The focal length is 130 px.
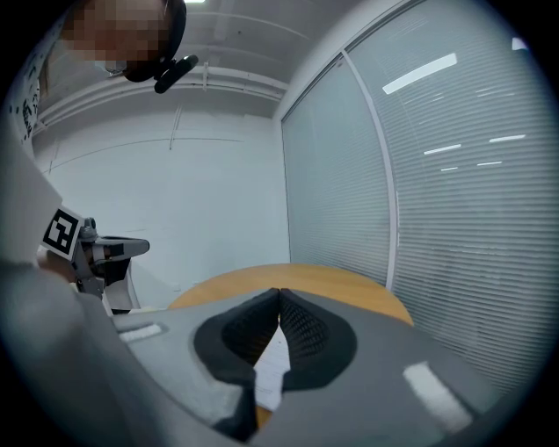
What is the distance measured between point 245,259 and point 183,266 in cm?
74.0

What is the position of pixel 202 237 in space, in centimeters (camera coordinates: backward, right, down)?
(-138.5, -87.4, 16.0)

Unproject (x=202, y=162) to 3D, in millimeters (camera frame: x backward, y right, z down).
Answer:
(-1405, -938, -738)

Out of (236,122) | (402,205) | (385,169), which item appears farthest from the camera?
(236,122)

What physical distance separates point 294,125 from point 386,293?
5.592 feet

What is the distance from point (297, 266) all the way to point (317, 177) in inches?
28.99

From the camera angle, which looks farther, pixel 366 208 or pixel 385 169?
pixel 366 208

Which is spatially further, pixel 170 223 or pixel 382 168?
pixel 170 223

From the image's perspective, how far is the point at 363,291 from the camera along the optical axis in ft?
1.67

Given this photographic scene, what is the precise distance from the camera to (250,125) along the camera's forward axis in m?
1.66

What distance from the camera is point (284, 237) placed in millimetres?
1621

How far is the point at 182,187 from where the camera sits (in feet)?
4.31

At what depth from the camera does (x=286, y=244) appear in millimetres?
1574

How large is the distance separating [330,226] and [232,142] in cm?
159.6

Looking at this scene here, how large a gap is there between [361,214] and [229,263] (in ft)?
4.66

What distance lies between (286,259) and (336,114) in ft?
5.06

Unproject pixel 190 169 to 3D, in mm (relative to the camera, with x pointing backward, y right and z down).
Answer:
(-1348, -1066, -649)

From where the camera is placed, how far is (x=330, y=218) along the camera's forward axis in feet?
3.19

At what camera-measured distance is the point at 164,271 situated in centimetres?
120.0

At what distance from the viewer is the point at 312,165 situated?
111.3cm

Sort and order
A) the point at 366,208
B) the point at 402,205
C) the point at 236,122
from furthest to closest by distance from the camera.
the point at 236,122
the point at 366,208
the point at 402,205

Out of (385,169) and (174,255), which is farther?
(174,255)

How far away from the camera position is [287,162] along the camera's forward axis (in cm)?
148.9
